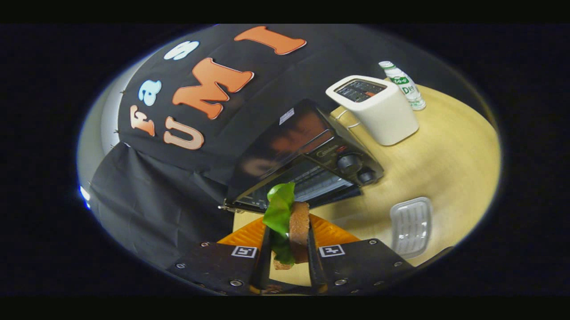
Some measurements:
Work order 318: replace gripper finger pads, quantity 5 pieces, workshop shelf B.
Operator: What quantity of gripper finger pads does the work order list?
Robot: The work order lists 5 pieces.
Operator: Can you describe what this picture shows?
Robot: A wide-angle view shows a gripper holding something green and brown in front of a black oven-like appliance, with a white appliance and a green-and-white container on a pale table and colourful letters on a dark backdrop.
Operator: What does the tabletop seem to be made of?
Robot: It seems to be made of light-coloured wood or a wood-look laminate.
Operator: Depth to the spot at (329,230), please. Measure in cm. Number only.
Robot: 10.3
